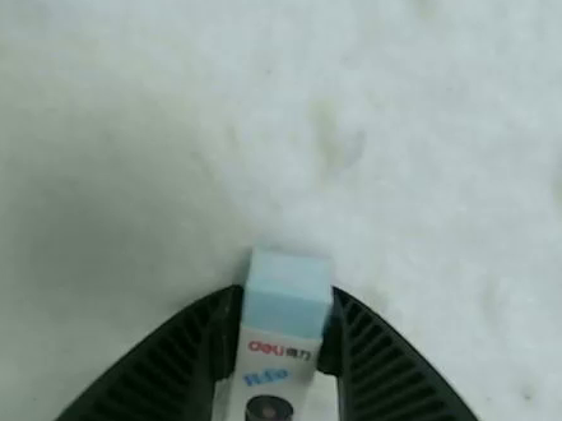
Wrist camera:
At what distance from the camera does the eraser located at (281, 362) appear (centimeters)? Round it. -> Depth: 13 centimeters.
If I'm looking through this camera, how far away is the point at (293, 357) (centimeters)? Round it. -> Around 13 centimeters.
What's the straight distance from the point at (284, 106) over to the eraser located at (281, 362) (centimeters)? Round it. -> It comes to 6 centimeters.
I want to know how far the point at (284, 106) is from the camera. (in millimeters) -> The point at (284, 106) sits about 130 millimeters away.
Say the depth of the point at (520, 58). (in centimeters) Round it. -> Approximately 12 centimeters.
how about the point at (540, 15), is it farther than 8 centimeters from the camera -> yes
